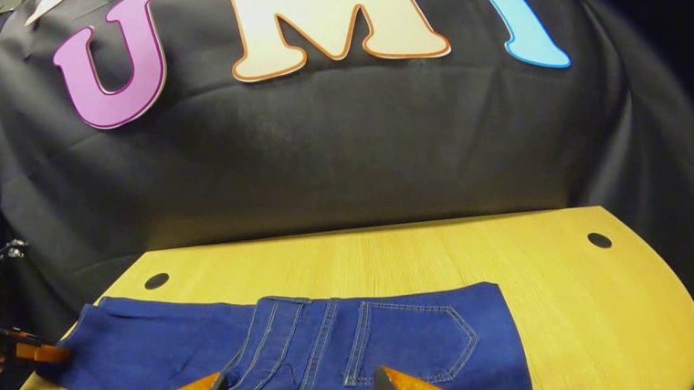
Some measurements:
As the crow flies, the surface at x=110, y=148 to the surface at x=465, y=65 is 0.655 m.
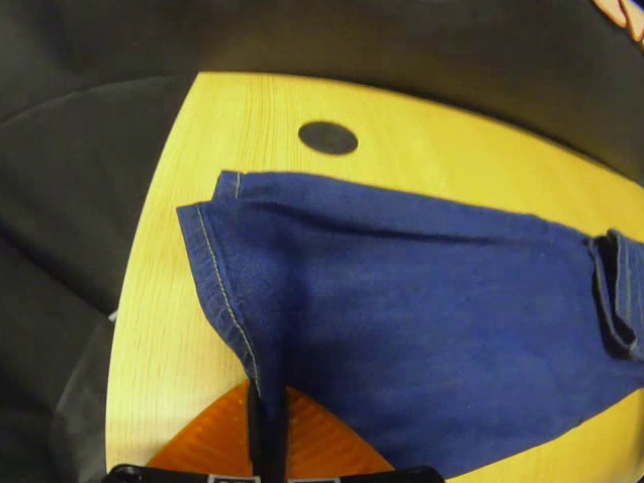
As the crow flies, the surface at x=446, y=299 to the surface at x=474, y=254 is 0.054 m.
